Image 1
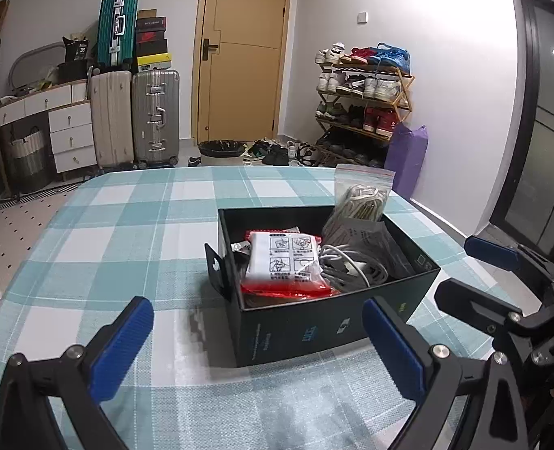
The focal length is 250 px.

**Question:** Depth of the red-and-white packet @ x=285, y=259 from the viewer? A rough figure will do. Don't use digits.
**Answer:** Seven inches.

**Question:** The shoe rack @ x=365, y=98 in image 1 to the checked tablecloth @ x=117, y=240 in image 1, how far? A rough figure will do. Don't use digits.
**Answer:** Fifty-nine inches.

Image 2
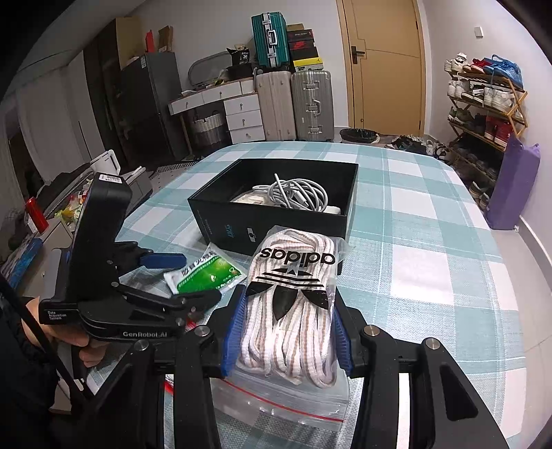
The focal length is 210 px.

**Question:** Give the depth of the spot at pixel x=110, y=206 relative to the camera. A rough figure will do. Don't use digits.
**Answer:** Four inches.

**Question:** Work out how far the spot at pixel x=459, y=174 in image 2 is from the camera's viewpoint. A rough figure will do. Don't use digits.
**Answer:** Forty-five inches.

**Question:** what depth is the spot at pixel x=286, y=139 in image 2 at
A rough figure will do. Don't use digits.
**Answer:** Seventy-three inches.

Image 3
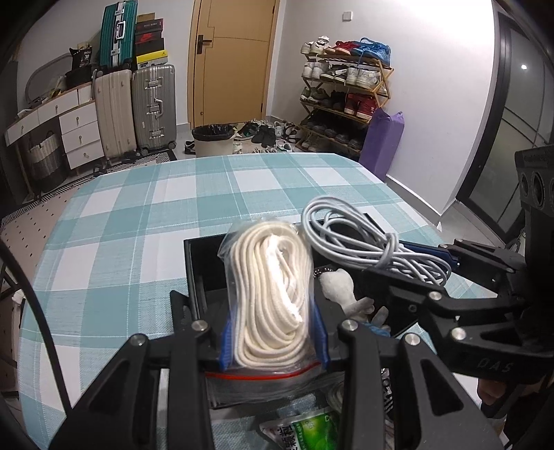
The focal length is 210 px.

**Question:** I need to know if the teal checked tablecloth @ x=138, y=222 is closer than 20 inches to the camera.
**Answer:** Yes.

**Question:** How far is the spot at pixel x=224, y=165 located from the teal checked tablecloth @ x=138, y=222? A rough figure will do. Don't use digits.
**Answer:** Eight inches.

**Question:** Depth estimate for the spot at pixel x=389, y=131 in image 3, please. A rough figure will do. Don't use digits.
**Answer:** Forty-one inches.

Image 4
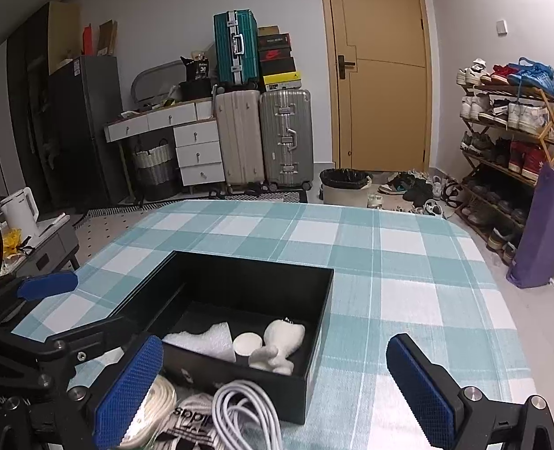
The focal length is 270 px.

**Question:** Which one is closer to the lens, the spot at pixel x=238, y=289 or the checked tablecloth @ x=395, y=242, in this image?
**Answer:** The spot at pixel x=238, y=289.

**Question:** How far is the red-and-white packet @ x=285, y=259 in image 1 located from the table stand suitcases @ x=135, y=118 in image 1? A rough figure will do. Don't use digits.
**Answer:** Seventy-one inches.

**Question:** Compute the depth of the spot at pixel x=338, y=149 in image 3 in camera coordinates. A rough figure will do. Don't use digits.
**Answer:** Fifty-seven inches.

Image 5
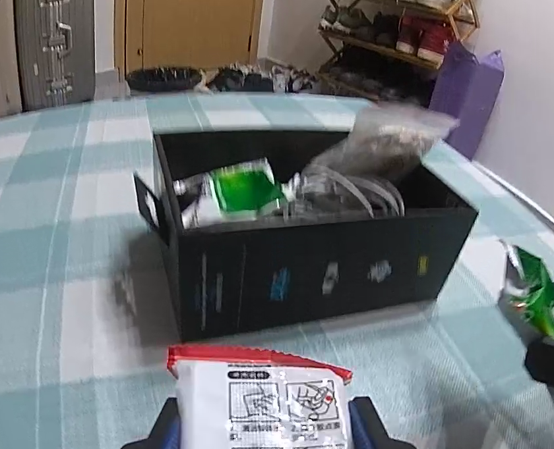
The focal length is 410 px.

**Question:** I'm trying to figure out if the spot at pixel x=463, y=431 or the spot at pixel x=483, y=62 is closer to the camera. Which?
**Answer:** The spot at pixel x=463, y=431.

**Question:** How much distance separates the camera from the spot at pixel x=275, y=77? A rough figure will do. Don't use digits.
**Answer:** Eighty inches.

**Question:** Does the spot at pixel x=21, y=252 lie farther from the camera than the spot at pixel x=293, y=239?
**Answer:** Yes.

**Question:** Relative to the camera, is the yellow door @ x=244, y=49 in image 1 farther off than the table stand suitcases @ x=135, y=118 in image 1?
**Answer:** Yes.

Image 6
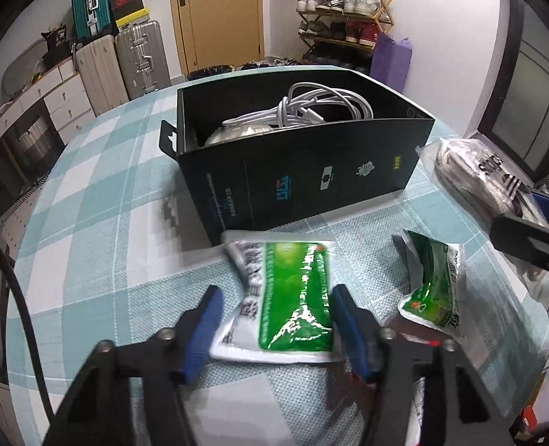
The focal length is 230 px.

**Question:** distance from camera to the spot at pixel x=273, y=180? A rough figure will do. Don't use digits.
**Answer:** Five inches.

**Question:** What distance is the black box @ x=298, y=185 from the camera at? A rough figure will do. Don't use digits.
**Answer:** Five inches.

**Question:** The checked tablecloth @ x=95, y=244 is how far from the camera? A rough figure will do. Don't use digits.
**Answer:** Six inches.

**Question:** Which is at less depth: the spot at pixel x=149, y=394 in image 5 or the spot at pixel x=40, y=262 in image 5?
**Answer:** The spot at pixel x=149, y=394 in image 5.

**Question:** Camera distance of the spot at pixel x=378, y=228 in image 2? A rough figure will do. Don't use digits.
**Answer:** Ten inches.

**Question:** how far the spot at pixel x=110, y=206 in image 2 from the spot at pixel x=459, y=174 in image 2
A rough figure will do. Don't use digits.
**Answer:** Seventy-two inches.

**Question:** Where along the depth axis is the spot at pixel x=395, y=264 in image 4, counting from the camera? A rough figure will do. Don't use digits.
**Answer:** Fourteen inches.

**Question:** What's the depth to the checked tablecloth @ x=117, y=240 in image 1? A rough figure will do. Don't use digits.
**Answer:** Eleven inches.

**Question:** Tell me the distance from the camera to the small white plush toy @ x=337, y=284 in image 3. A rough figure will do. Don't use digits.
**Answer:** Eight inches.

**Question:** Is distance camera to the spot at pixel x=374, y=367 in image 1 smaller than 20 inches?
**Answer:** Yes.

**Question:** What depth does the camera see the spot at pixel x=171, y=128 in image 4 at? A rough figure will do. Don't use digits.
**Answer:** Eighty-four inches.

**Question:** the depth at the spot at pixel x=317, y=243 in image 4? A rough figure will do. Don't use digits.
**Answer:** Seventeen inches.

